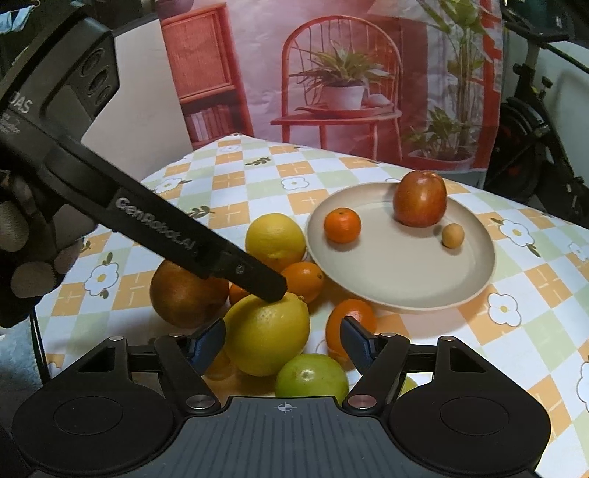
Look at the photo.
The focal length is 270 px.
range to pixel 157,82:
0.888 m
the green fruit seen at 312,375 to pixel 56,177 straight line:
0.152 m
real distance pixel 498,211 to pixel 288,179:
0.321 m
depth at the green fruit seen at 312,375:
0.142 m
